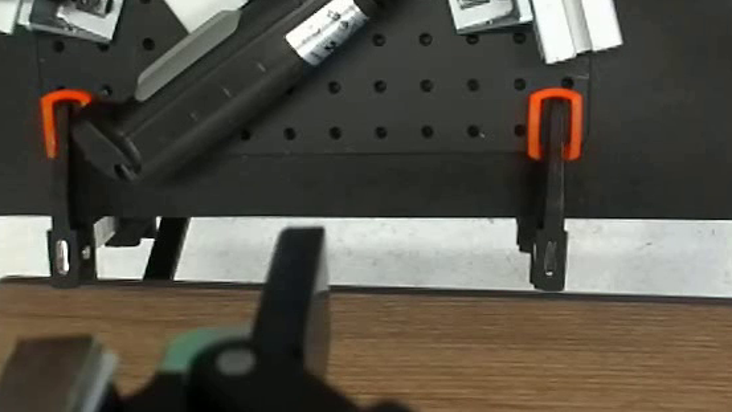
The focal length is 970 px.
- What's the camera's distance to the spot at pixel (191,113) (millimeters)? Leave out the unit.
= 513
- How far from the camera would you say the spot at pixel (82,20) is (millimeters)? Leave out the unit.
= 545
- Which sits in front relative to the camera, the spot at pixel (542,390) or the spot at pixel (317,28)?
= spot at pixel (317,28)
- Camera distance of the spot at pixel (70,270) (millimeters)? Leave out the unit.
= 563
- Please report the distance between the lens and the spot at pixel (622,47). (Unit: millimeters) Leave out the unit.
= 524
